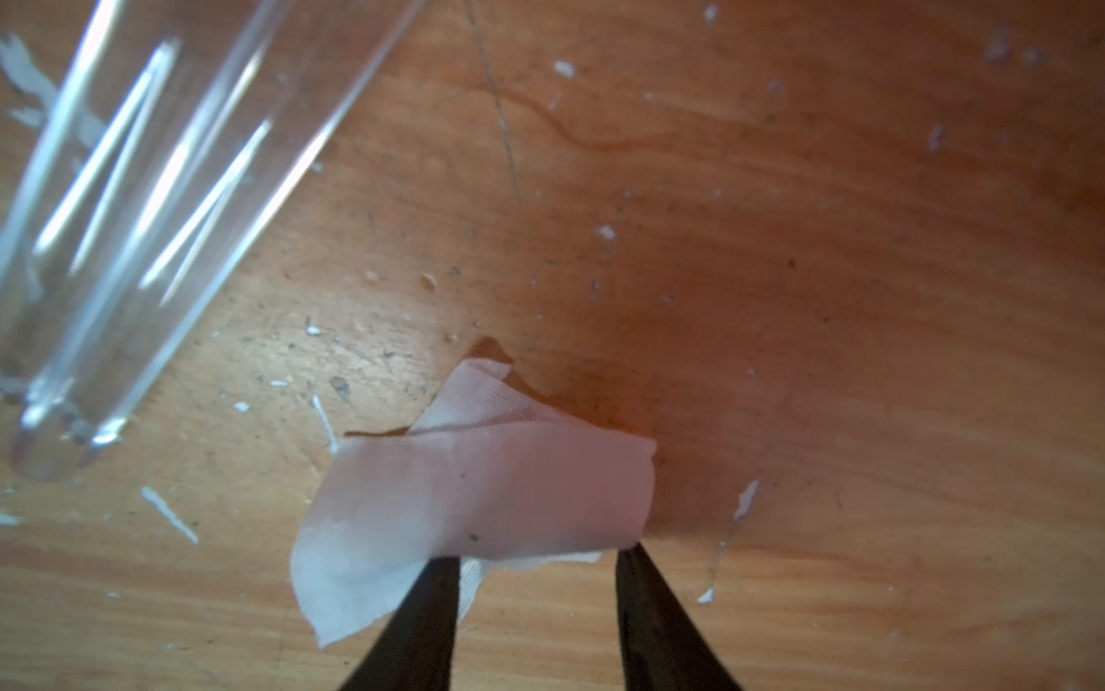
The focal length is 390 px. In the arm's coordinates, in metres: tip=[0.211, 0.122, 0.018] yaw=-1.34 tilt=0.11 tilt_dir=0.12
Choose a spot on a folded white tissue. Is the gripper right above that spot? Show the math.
Folded white tissue: pixel (478, 489)
Where the gripper would land: (542, 527)
Error right in the image ≈ -0.014 m
Error up in the image ≈ 0.022 m
Image right, in the arm's axes = (cos(yaw), sin(yaw)) = (cos(-1.34), sin(-1.34)) = (0.229, -0.973)
Image up, in the arm's axes = (-sin(yaw), cos(yaw)) = (0.973, 0.229)
Move = error right · image right + error up · image up = -0.014 · (0.229, -0.973) + 0.022 · (0.973, 0.229) = (0.018, 0.019) m
Target = tip + move = (0.211, 0.122) + (0.018, 0.019) = (0.229, 0.141) m
Length of the move = √(0.018² + 0.019²) = 0.026 m
Lined up (within 0.02 m)? 0.026 ≥ 0.02, so no
